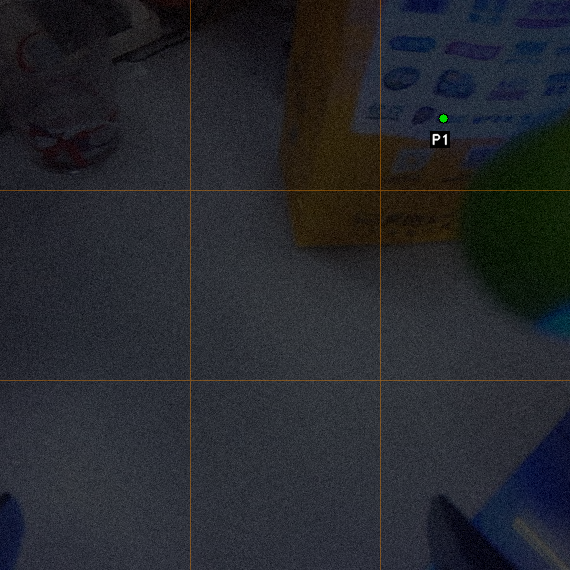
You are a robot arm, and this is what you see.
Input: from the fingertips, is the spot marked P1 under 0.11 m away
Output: no
